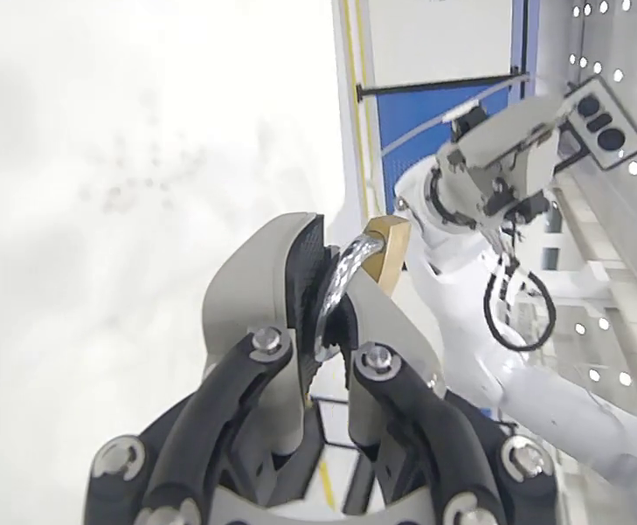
distance pixel 238,346 and the silver shackle near 335,291
Give it in metres.
-> 0.04 meters
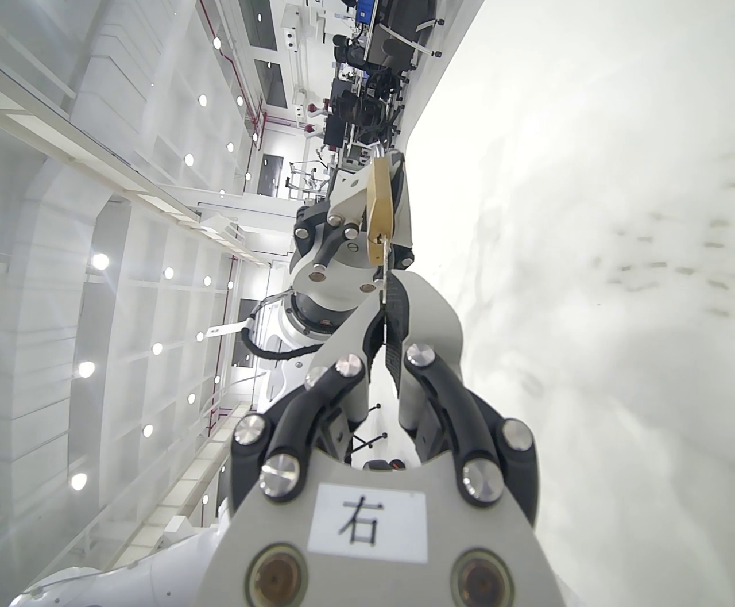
distance pixel 333,44 and pixel 130,522
[1] 7.63 meters
[2] 16.66 meters
-> 1
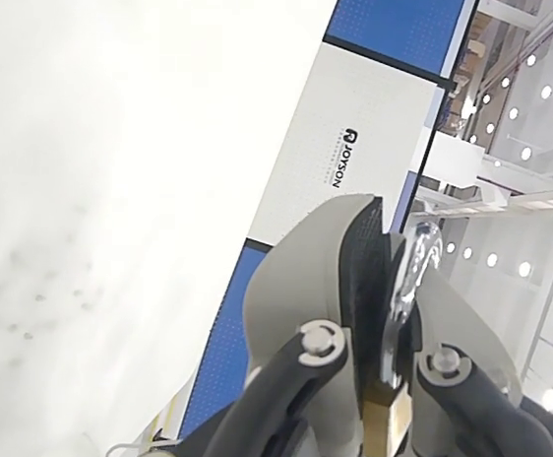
distance pixel 263,8 and the slick steel shackle near 407,301
[1] 0.47 meters
[2] 0.73 meters
[3] 1.14 meters
[4] 0.30 meters
-> 4
